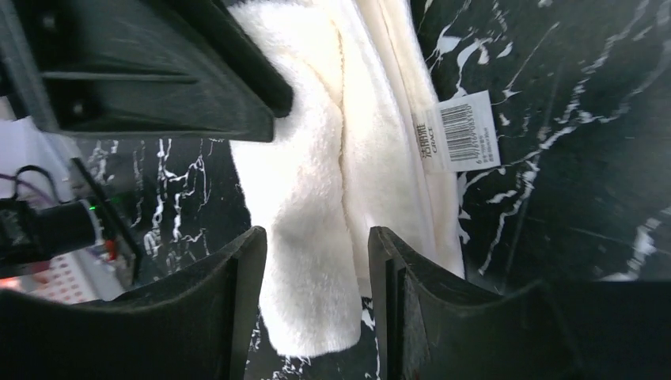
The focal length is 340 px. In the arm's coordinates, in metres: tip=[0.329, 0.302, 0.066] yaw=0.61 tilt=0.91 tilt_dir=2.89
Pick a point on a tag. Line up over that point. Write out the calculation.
Tag: pixel (455, 128)
Going straight down, the gripper lands at: (359, 215)
Gap right in the image ≈ 0.040 m
Gap up in the image ≈ 0.044 m
Image right, in the arm's axes = (cos(yaw), sin(yaw)) = (cos(0.61), sin(0.61)) = (0.820, 0.573)
Image up, in the arm's axes = (-sin(yaw), cos(yaw)) = (-0.573, 0.820)
Move = gap right * image right + gap up * image up = 0.040 * (0.820, 0.573) + 0.044 * (-0.573, 0.820) = (0.008, 0.059) m
New position = tip + move = (0.329, 0.302) + (0.008, 0.059) = (0.337, 0.361) m
Distance to move = sqrt(0.008^2 + 0.059^2) = 0.060 m
Already lined up (within 0.02 m)? 0.060 >= 0.02, so no
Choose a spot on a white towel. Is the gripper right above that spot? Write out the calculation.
White towel: pixel (334, 182)
Going straight down, the gripper lands at: (359, 215)
Gap right in the image ≈ -0.007 m
Gap up in the image ≈ 0.017 m
Image right, in the arm's axes = (cos(yaw), sin(yaw)) = (cos(0.61), sin(0.61)) = (0.820, 0.573)
Image up, in the arm's axes = (-sin(yaw), cos(yaw)) = (-0.573, 0.820)
Move = gap right * image right + gap up * image up = -0.007 * (0.820, 0.573) + 0.017 * (-0.573, 0.820) = (-0.015, 0.010) m
New position = tip + move = (0.329, 0.302) + (-0.015, 0.010) = (0.314, 0.312) m
Distance to move = sqrt((-0.015)^2 + 0.010^2) = 0.018 m
Lined up (within 0.02 m)? 0.018 < 0.02, so yes
